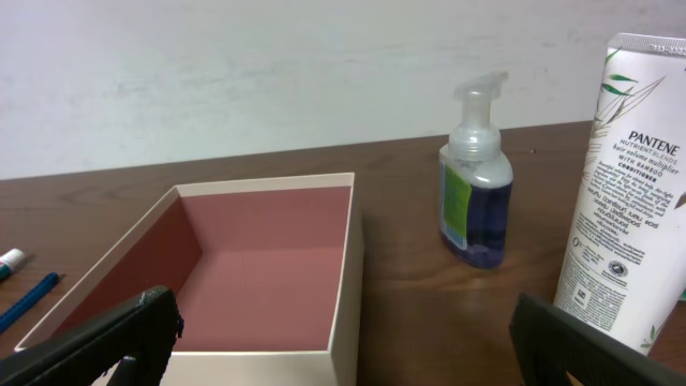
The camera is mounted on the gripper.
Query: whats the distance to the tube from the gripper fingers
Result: 17.1 cm
